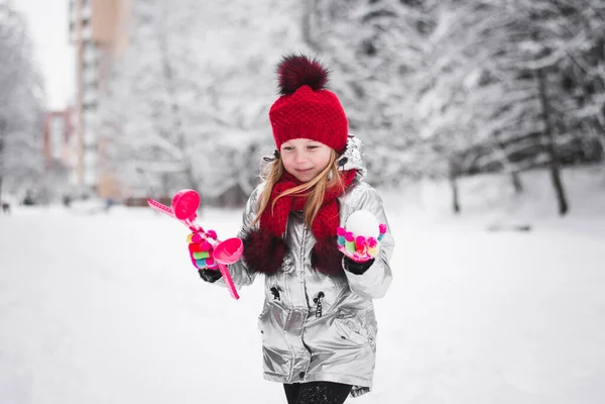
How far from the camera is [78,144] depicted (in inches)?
2119

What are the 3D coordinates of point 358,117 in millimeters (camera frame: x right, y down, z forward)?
(1615, -2429, 12930)

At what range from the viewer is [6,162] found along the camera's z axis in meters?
28.0

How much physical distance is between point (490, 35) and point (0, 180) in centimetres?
2909

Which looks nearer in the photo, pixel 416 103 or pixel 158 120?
pixel 416 103

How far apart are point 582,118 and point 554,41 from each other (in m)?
2.44

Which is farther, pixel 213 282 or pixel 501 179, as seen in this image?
pixel 501 179

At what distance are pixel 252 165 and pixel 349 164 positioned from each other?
15.9 meters

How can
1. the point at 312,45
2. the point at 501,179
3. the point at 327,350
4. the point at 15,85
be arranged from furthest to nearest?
the point at 15,85 > the point at 501,179 > the point at 312,45 > the point at 327,350

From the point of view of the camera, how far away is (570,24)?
12.9 metres

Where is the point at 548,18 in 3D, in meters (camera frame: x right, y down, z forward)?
(7.14, -5.33, 13.04)

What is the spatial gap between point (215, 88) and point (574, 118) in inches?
492

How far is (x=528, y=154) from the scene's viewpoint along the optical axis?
16.3 metres

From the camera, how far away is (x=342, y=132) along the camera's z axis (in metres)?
2.07

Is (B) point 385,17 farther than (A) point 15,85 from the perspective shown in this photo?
No

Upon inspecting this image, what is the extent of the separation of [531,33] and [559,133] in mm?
3559

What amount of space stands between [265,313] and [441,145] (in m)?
13.8

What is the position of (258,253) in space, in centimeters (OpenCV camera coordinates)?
(-19, 22, 191)

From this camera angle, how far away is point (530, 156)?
16.5 meters

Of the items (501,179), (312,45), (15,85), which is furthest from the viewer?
(15,85)

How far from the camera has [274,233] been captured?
1.93 m

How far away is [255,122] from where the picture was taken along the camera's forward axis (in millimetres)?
14875

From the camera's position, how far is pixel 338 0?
13.7 metres
